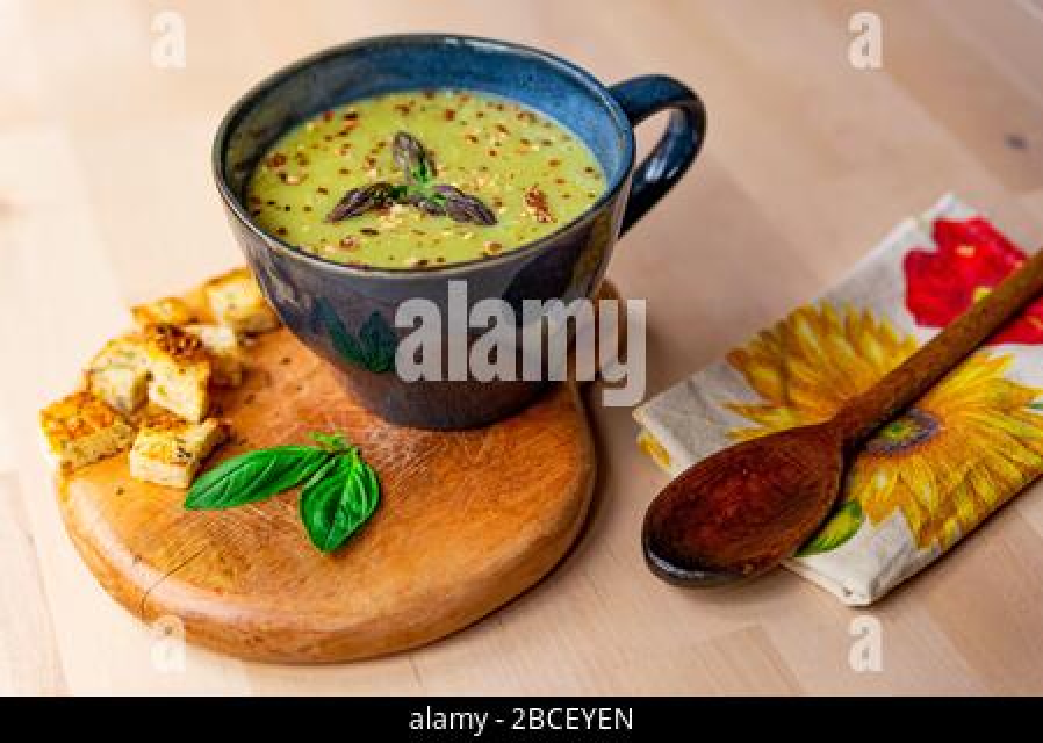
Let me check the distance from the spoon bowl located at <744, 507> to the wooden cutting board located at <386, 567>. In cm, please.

~9.9 cm

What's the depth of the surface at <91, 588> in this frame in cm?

Maybe 62.2 cm.

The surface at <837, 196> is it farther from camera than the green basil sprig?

yes

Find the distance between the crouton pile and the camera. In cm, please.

That's 64.7 cm.

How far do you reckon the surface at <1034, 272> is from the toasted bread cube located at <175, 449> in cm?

Around 26.4 cm.

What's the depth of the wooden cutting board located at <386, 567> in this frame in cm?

It's roughly 60.2 cm from the lens.

